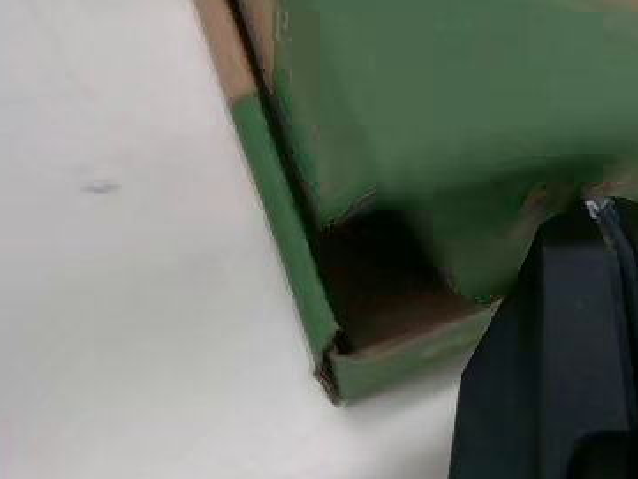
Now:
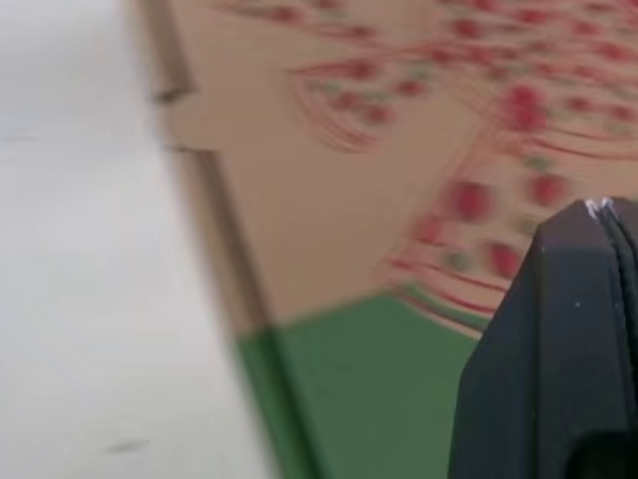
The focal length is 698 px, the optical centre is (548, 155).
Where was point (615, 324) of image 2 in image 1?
on the gripper
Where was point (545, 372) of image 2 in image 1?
on the gripper
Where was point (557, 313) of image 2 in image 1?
on the gripper
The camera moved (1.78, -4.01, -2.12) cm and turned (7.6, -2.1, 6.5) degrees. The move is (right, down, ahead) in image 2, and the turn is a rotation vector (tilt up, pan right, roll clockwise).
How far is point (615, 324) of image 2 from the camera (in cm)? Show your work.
Match in image 1: it moves with the camera, so can't triangulate
Depth by eye ≈ 6.5 cm
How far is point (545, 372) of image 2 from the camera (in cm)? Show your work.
Match in image 1: it moves with the camera, so can't triangulate
Depth by eye ≈ 6.0 cm
